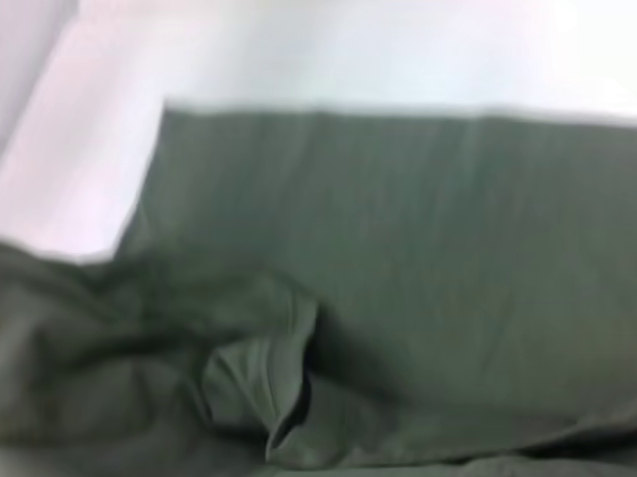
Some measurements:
the point at (520, 328) camera range: 0.365 m
the point at (375, 215) camera range: 0.455 m
the point at (156, 107) camera range: 0.671 m
the point at (499, 302) camera range: 0.378 m
the point at (348, 263) camera range: 0.453 m
the point at (504, 424) camera range: 0.346 m
